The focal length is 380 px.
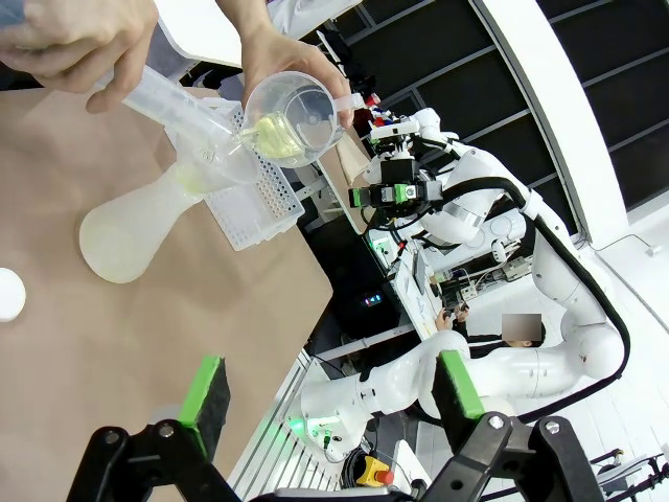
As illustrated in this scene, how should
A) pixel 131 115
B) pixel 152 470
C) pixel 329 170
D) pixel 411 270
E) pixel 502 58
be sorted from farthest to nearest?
pixel 502 58
pixel 411 270
pixel 329 170
pixel 131 115
pixel 152 470

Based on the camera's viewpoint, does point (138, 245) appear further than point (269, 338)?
No

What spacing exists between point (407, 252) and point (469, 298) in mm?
2759

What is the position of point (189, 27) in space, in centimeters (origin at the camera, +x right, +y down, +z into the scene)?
(-40.8, -65.3, 88.4)

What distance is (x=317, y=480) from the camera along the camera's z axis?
0.777 meters

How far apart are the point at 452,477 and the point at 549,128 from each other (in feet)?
16.058

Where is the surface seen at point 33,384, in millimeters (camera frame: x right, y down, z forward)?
(-289, 123, 268)

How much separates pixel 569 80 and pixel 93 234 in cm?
489.7

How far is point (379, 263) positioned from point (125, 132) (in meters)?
1.527

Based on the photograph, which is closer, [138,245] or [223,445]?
[138,245]

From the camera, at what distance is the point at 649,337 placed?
243.9 cm

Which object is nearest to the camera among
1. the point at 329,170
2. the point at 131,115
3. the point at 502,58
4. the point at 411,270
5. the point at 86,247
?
the point at 86,247

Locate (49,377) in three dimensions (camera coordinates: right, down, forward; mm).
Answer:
(-282, 119, 287)

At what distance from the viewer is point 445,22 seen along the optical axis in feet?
13.023

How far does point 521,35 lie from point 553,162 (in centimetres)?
169.2

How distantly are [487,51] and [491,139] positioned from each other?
1.147 m

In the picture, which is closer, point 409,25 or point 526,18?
point 526,18

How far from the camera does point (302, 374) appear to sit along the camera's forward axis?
36.33 inches

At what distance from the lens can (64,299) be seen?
339 millimetres

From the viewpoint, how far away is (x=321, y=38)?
390.5 cm

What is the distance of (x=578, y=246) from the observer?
170.80 inches

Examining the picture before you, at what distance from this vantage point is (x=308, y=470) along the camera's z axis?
2.537ft

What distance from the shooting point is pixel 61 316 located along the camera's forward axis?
328mm
